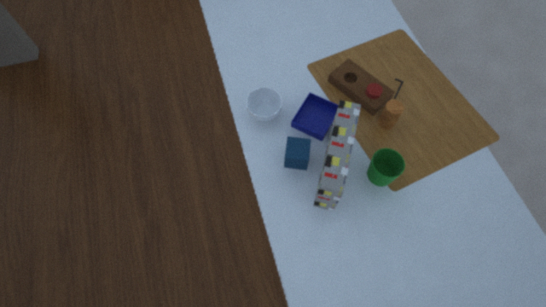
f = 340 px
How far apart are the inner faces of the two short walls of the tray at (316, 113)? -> about 0.091 m
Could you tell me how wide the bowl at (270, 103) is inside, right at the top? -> about 0.080 m
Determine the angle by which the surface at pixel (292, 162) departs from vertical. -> about 1 degree
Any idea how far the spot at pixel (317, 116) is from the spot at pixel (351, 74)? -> about 0.143 m
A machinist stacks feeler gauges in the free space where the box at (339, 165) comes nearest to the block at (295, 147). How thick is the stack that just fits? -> about 0.031 m
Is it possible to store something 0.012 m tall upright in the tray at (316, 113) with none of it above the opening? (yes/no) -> yes
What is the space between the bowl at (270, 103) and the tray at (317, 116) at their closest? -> about 0.034 m
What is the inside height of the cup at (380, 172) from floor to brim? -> about 0.059 m
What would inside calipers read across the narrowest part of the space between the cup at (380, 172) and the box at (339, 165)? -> about 0.049 m
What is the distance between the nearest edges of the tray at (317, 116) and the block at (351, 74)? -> about 0.048 m
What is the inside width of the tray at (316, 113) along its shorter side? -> about 0.078 m
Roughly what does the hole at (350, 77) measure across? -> about 0.033 m
